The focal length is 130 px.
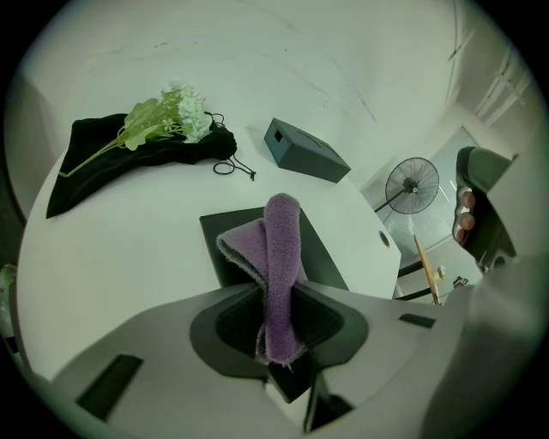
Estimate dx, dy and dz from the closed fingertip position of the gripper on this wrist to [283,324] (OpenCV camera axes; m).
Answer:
(-0.001, 0.036, -0.018)

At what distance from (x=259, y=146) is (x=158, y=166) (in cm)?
24.5

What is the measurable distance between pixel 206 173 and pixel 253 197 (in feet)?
0.282

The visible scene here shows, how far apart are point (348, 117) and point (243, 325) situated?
2.492ft

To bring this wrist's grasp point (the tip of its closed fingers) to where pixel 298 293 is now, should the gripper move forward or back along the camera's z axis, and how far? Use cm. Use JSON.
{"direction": "back", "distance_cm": 1.9}

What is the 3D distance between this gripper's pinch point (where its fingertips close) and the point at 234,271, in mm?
50

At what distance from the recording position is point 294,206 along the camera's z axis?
11.2 centimetres

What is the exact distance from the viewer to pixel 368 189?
172.9cm

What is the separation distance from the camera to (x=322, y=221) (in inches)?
9.89

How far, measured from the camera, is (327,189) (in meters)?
0.351

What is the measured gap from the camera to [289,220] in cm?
10.7

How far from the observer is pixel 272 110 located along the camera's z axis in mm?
332

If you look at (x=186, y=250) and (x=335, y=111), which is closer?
(x=186, y=250)

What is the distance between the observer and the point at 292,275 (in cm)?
9.9

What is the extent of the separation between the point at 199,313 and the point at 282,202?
9.8 cm

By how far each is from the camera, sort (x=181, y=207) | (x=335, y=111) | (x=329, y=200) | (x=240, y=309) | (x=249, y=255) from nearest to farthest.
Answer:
(x=240, y=309), (x=249, y=255), (x=181, y=207), (x=329, y=200), (x=335, y=111)

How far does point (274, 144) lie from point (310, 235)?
25.3 centimetres

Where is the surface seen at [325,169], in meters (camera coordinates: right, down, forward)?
(0.143, -0.144, 0.341)

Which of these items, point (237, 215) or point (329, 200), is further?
point (329, 200)

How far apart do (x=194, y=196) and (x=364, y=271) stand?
335mm

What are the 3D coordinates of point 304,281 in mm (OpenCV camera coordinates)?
(25, 53, 103)

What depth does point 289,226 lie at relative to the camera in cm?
10.6

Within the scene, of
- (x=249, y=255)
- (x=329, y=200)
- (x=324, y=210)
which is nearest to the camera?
(x=249, y=255)

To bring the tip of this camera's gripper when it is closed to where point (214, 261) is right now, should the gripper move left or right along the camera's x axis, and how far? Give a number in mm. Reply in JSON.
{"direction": "left", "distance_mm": 66}

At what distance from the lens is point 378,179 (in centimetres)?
153.9

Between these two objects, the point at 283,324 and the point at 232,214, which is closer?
the point at 283,324

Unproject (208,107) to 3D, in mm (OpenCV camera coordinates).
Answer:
(-171, -288, 247)
